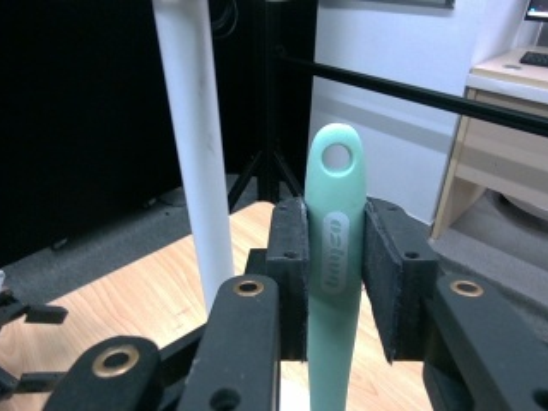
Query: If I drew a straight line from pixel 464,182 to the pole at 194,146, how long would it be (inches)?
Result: I'd say 65.2 in.
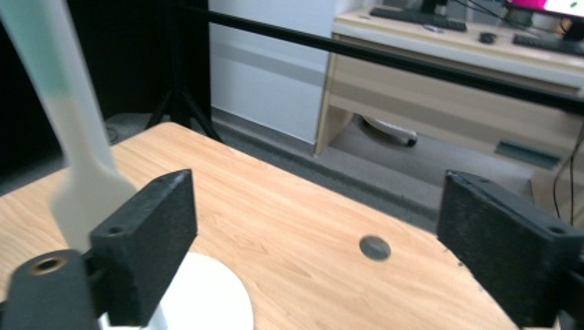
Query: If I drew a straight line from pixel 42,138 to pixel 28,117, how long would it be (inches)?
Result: I'd say 4.4 in.
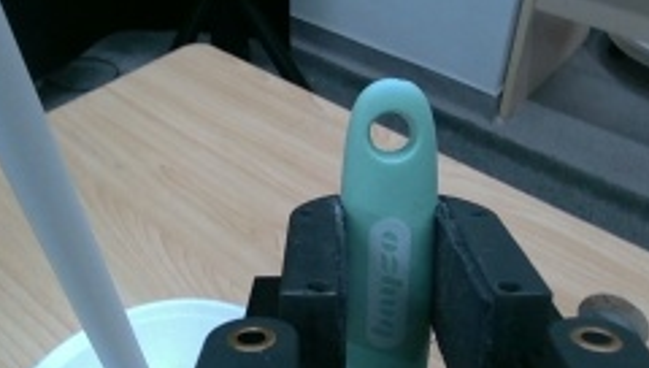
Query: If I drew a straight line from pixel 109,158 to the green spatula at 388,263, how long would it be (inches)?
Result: I'd say 20.0 in.
